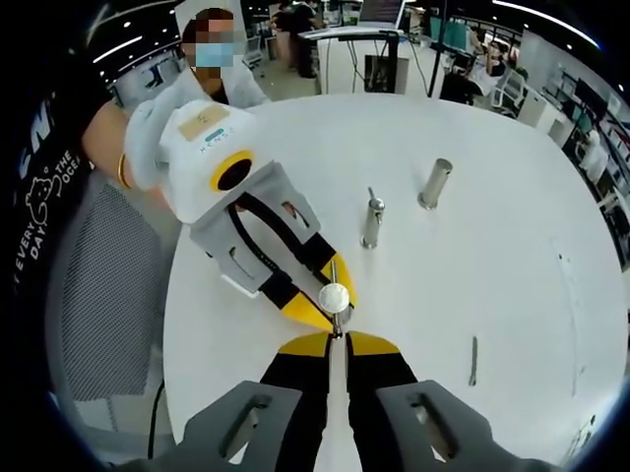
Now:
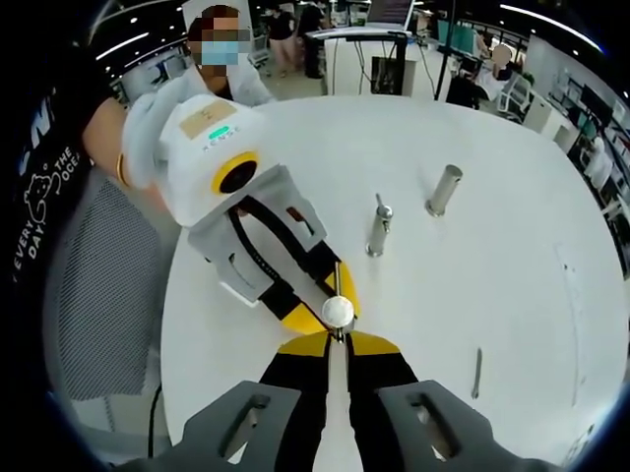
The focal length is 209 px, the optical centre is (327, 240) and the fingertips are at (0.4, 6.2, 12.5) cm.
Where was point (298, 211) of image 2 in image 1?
[293, 205]
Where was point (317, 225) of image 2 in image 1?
[312, 218]
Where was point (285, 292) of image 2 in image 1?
[284, 282]
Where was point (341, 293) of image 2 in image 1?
[337, 281]
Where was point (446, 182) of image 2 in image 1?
[437, 175]
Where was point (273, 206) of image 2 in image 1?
[269, 202]
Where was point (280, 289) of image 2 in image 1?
[279, 279]
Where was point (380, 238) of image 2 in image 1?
[374, 230]
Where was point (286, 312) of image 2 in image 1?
[286, 301]
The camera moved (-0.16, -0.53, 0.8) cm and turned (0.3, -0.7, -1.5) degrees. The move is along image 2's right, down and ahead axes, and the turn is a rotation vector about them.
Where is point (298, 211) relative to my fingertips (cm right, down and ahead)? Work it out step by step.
Match in image 1: (293, 205)
Lens distortion: small
Corrected for the turn = (293, 205) rotated by (-0.3, 0.7, 1.5) degrees = (297, 205)
Parallax in y = 205 - 211 = -6 px, too small to triangulate
Depth by eye: about 14.5 cm
Right of the camera = (x - centre x) * depth / focal length = (298 - 327) * 14.5 / 209 = -2.0 cm
Down from the camera = (y - centre y) * depth / focal length = (211 - 240) * 14.5 / 209 = -2.0 cm
From the fingertips = (right, down, depth) - fingertips = (-2.0, -2.0, 14.5) - (0.4, 6.2, 12.5) = (-2.4, -8.2, 2.0) cm
Is that point where the fingertips would close? no
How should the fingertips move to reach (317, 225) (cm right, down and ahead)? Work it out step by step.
Match in image 1: (312, 218)
Lens distortion: small
Corrected for the turn = (312, 218) rotated by (-0.3, 0.7, 1.5) degrees = (315, 219)
Parallax in y = 219 - 225 = -6 px, too small to triangulate
Depth by eye: about 14.9 cm
Right of the camera = (x - centre x) * depth / focal length = (317 - 327) * 14.9 / 209 = -0.7 cm
Down from the camera = (y - centre y) * depth / focal length = (225 - 240) * 14.9 / 209 = -1.1 cm
From the fingertips = (right, down, depth) - fingertips = (-0.7, -1.1, 14.9) - (0.4, 6.2, 12.5) = (-1.1, -7.3, 2.4) cm
Is that point where the fingertips would close? no
